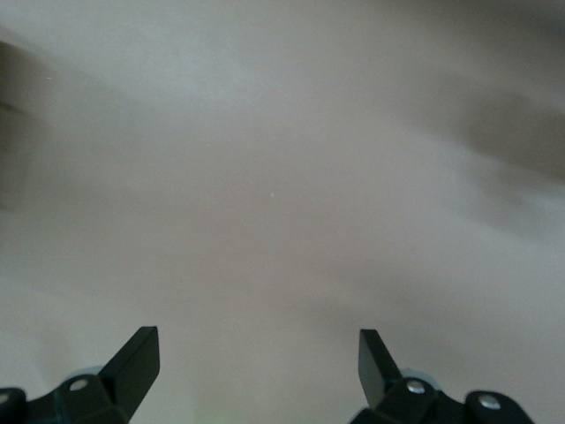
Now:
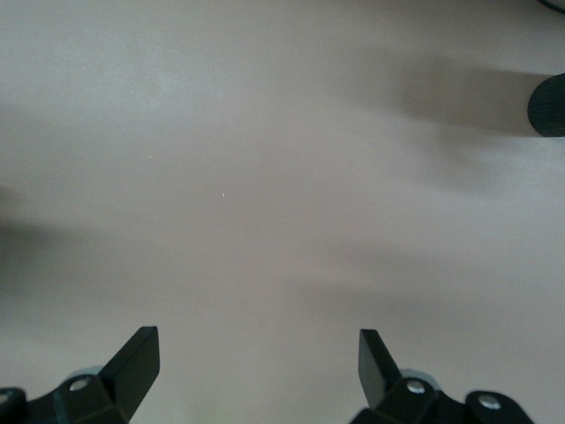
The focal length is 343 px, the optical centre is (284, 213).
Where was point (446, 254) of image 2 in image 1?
[483, 294]
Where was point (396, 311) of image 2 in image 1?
[422, 341]
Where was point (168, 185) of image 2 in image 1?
[221, 175]
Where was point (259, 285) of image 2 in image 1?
[291, 289]
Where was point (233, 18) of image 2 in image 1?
[316, 23]
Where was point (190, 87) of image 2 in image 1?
[261, 84]
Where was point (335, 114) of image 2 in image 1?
[398, 134]
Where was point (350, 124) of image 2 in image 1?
[412, 146]
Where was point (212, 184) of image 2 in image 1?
[264, 182]
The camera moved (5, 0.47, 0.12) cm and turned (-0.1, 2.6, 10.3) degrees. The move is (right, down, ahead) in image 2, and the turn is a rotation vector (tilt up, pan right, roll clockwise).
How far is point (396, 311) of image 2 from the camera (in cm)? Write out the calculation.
In image 1: (422, 341)
Lens distortion: small
Corrected for the turn = (422, 341) rotated by (0.1, -2.6, -10.3) degrees = (424, 313)
Disparity in x = 424 − 396 = 28 px
Pixels from centre = 424 − 284 = 140 px
Depth = (focal length × move right − pixels from centre × move ahead) ÷ disparity = (343 × 5 − 140 × 0.12) ÷ 28 = (1715 − 16.8) ÷ 28 = 1698.2 ÷ 28 = 60.6 cm
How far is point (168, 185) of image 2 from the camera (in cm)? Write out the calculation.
In image 1: (221, 175)
Lens distortion: small
Corrected for the turn = (221, 175) rotated by (0.1, -2.6, -10.3) degrees = (199, 187)
Disparity in x = 199 − 168 = 31 px
Pixels from centre = 199 − 284 = -85 px
Depth = (focal length × move right − pixels from centre × move ahead) ÷ disparity = (343 × 5 − (-85) × 0.12) ÷ 31 = (1715 − (-10.2)) ÷ 31 = 1725.2 ÷ 31 = 55.7 cm
